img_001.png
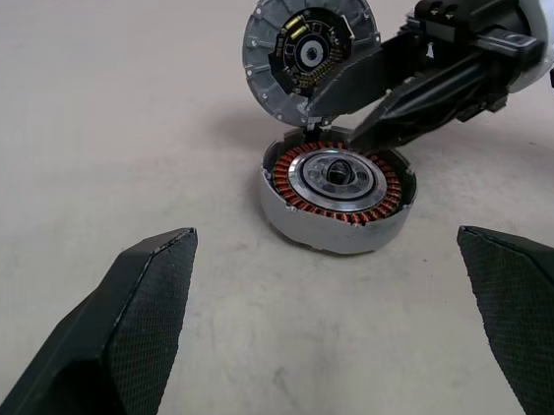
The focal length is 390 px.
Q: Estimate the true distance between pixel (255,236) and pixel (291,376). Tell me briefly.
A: Looks like 7.8 cm.
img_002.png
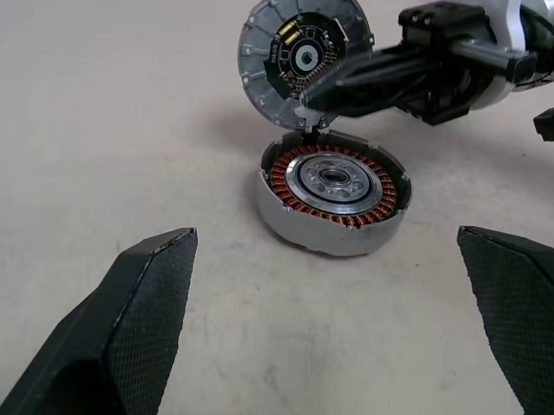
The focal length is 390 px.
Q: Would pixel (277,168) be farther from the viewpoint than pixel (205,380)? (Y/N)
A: Y
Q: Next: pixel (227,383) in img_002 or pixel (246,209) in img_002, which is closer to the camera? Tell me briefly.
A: The nearer one is pixel (227,383) in img_002.
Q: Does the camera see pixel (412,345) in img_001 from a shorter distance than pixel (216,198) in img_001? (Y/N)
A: Y
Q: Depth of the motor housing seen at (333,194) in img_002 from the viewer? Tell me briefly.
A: Its depth is about 21.2 cm.
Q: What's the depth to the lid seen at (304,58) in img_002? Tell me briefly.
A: Depth: 21.7 cm.
